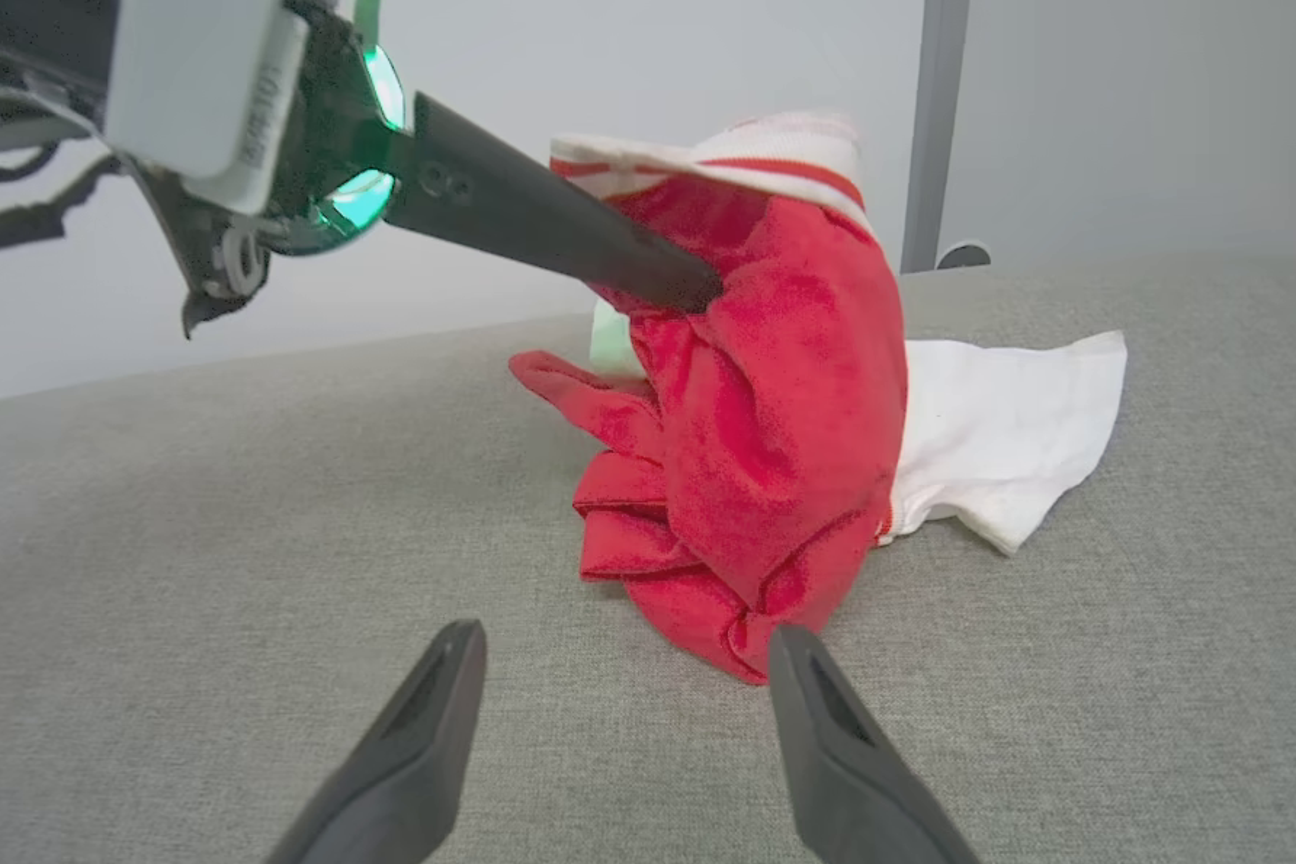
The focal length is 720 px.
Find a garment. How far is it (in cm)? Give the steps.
Position in the image: (731, 500)
Edges: (686, 150), (741, 677)
Size in the image = sqrt((741 - 686)**2 + (677 - 150)**2) = 530 px
True size ~ 14.6 cm
Distance = focal length * true size / size in the image = 720 * 14.6 / 530 = 19.8 cm
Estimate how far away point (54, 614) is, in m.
0.292
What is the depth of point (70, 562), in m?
0.314
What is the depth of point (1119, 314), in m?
0.332
